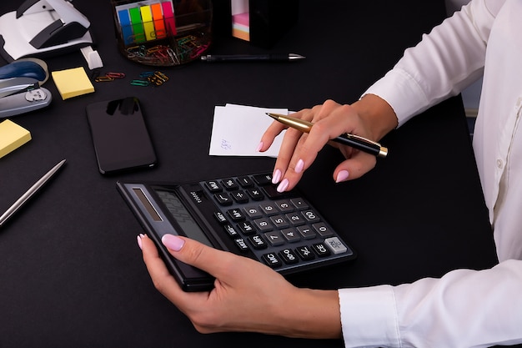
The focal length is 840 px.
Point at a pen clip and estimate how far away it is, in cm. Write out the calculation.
Pixel: (362, 139)
Edge pixels: (344, 133), (381, 146)
Apparent size = √((381 − 344)² + (146 − 133)²) = 39 px
Real size ≈ 4.2 cm
Depth = focal length × real size / apparent size = 840 × 4.2 / 39 = 90.5 cm
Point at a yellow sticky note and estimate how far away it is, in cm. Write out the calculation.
Pixel: (72, 82)
Edge pixels: (52, 78), (93, 86)
Apparent size = √((93 − 52)² + (86 − 78)²) = 42 px
Real size ≈ 5.0 cm
Depth = focal length × real size / apparent size = 840 × 5.0 / 42 = 100.0 cm
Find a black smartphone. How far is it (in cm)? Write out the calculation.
Pixel: (120, 135)
Edge pixels: (105, 101), (134, 168)
Apparent size = √((134 − 105)² + (168 − 101)²) = 73 px
Real size ≈ 8.3 cm
Depth = focal length × real size / apparent size = 840 × 8.3 / 73 = 95.5 cm
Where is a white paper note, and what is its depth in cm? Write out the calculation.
Pixel: (242, 131)
Edge pixels: (212, 133), (283, 131)
Apparent size = √((283 − 212)² + (133 − 131)²) = 71 px
Real size ≈ 8.3 cm
Depth = focal length × real size / apparent size = 840 × 8.3 / 71 = 98.2 cm
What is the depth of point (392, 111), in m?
0.980
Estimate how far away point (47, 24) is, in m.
1.075
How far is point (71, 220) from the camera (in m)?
0.861
